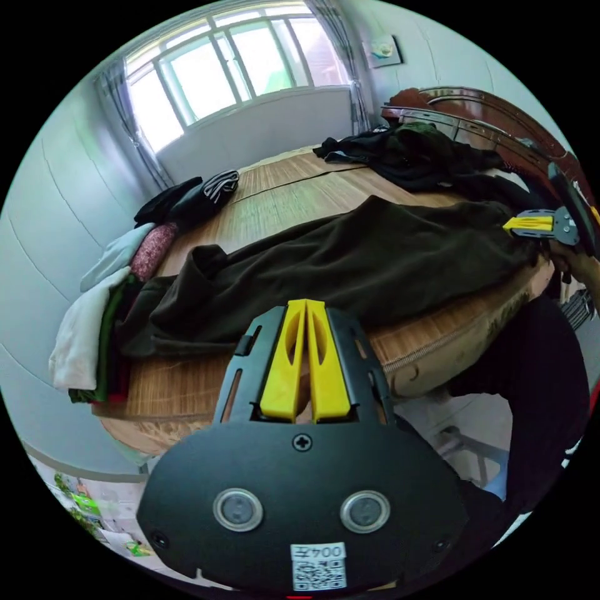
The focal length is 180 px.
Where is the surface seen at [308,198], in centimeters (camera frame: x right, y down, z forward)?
(1.9, -37.9, 55.7)

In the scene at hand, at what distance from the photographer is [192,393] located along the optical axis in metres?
0.27

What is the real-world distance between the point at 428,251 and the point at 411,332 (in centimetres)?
18.4

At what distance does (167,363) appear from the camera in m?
0.32

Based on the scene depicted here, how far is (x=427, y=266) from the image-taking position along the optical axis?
0.918 feet

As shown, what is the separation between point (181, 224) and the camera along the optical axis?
669 millimetres

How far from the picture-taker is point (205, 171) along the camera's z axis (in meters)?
1.73

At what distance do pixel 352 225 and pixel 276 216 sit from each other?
27.5cm

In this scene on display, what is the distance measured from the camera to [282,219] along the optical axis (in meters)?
0.51

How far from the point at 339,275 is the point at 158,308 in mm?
421

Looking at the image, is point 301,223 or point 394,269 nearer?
point 394,269

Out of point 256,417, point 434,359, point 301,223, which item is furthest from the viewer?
point 301,223

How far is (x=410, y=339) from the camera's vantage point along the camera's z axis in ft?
0.78

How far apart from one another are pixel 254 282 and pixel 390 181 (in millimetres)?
647

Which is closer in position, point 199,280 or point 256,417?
point 256,417

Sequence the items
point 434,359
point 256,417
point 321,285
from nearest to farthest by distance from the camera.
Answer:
point 256,417
point 434,359
point 321,285

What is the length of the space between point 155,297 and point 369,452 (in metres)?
0.58

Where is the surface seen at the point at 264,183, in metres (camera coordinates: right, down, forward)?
(-0.203, -0.636, 0.777)

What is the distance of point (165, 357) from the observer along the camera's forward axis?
1.084ft

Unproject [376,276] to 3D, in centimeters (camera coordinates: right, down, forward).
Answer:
(13.3, -5.4, 30.3)

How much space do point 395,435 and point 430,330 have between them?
25.6 cm

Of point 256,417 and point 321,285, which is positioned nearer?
point 256,417

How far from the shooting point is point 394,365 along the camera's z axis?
22.9 centimetres
